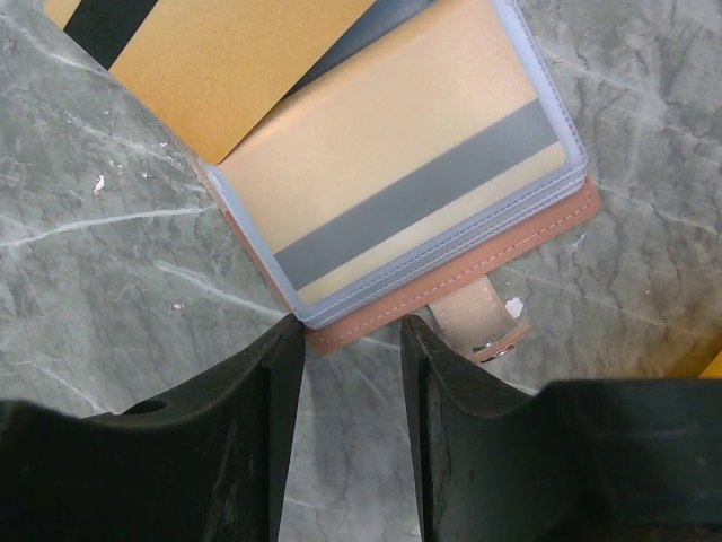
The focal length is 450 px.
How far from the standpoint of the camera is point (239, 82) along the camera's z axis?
0.113 metres

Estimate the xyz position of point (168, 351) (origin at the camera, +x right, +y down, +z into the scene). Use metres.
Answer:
(-0.071, 0.030, 0.156)

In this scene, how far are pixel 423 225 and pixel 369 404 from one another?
2.86 inches

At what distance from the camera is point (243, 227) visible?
0.129 m

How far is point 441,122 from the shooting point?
118 mm

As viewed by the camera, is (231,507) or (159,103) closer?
(231,507)

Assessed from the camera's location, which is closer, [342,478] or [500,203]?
[500,203]

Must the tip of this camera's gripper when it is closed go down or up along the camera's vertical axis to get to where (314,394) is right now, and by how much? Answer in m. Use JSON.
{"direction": "down", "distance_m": 0.029}

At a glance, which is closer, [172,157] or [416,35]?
[416,35]

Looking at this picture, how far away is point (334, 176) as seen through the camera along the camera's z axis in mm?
124

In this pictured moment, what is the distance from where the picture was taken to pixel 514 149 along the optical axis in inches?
4.71

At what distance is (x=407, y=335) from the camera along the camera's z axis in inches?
4.80

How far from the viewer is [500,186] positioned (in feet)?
0.404

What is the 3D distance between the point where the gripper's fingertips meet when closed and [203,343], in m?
0.056

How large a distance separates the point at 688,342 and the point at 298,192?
0.144 metres

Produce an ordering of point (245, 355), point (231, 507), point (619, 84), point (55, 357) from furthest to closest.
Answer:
point (55, 357), point (619, 84), point (245, 355), point (231, 507)

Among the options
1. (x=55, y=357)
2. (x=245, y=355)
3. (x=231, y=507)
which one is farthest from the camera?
(x=55, y=357)

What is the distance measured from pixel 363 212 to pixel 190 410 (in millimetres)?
72

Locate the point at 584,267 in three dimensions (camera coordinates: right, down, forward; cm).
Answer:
(7.2, 0.0, 14.7)

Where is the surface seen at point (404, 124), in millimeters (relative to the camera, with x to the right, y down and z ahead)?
(9, -38, 119)

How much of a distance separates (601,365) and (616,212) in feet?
0.179

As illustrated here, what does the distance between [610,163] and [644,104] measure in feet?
0.062

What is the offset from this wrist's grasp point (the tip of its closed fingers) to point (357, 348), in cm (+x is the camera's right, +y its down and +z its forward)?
(-0.1, 1.1, 0.6)

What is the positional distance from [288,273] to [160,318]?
0.181 feet

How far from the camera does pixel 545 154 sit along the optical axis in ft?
0.395

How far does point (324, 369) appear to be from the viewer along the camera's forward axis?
158mm

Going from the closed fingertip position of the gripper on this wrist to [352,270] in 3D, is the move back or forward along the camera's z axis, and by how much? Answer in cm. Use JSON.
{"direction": "back", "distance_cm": 1.8}
